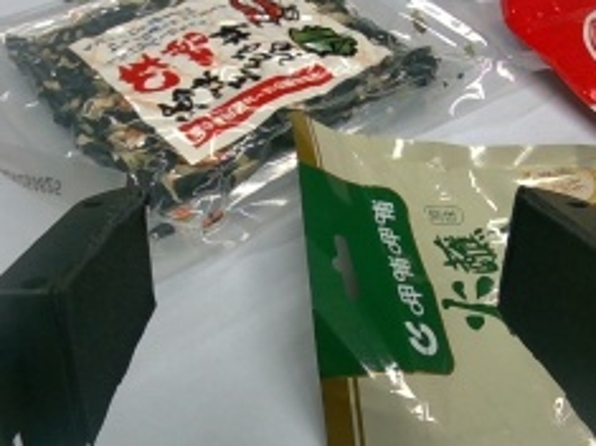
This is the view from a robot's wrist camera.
**How far from the camera would you say the surface at x=161, y=115 is?**
Relative to the camera, the surface at x=161, y=115 sits at a depth of 233 mm.

**Would you say the cream-and-green pouch near x=467, y=312 sits under 90 mm away from the camera? Write 1 for yes and 0 for no.**
0

**What depth does the camera see the surface at x=239, y=1 at?**
The depth of the surface at x=239, y=1 is 296 mm.

**Say which is nearer to the lens: the surface at x=201, y=274 or the red-and-white label near x=219, y=64.**
Between the surface at x=201, y=274 and the red-and-white label near x=219, y=64, the lens is nearest to the surface at x=201, y=274.

**Tell me the distance between the red-and-white label near x=219, y=64 and the surface at x=457, y=19.**
Straight-line distance, the red-and-white label near x=219, y=64 to the surface at x=457, y=19: 134 mm.

**Please determine how far apart the surface at x=318, y=82 and the cream-and-green pouch near x=467, y=312 are.**
The segment joining the surface at x=318, y=82 and the cream-and-green pouch near x=467, y=312 has a length of 123 mm.

**is the camera less than 400 mm away from the surface at x=318, y=82
Write 1 for yes and 0 for no.**
1

**Depth estimate for the surface at x=457, y=19, please.**
In camera coordinates, the surface at x=457, y=19 has a depth of 299 mm.

